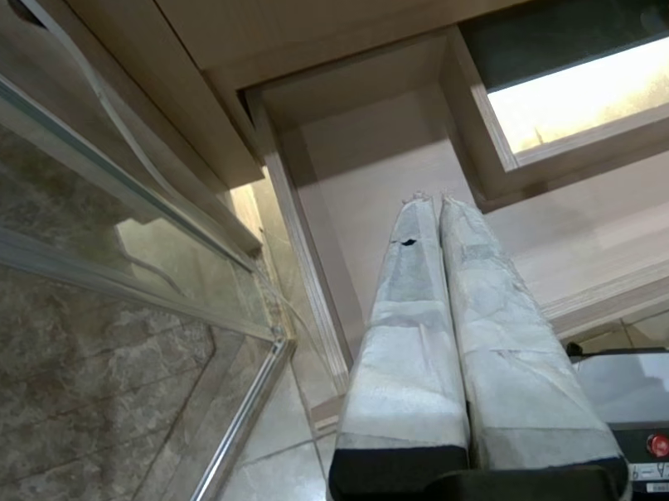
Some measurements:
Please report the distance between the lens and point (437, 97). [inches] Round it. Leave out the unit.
29
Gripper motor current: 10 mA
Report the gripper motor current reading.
The gripper motor current is 10 mA.
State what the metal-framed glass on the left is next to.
The open wooden drawer
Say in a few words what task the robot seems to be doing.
Reaching into or moving an open drawer
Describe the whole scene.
A gripper with two long fingers wrapped in worn white material points toward an open, light wooden drawer with a cutout section. To the left is a metal-framed glass panel with brown stone-look tiles visible beyond it. Pale floor tiles show below, and part of a device with a red button is at the lower right.
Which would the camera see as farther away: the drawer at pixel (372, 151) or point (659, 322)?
point (659, 322)
